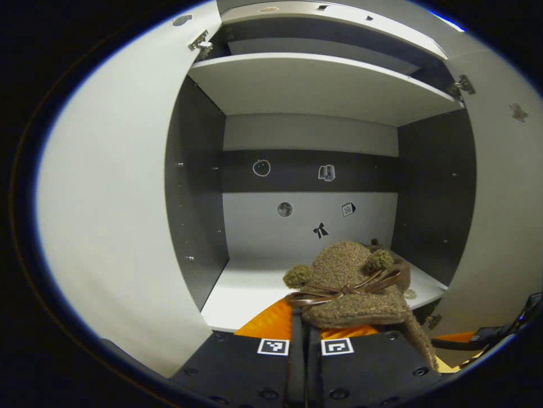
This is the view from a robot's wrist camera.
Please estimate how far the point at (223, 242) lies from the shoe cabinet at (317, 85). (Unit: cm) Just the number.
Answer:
44.6
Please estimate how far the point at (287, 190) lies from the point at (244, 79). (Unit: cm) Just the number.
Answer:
30.8
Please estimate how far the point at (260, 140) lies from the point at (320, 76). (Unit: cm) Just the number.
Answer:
24.3
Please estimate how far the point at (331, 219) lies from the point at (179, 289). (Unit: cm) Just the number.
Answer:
39.9
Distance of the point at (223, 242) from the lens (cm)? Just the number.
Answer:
45.1
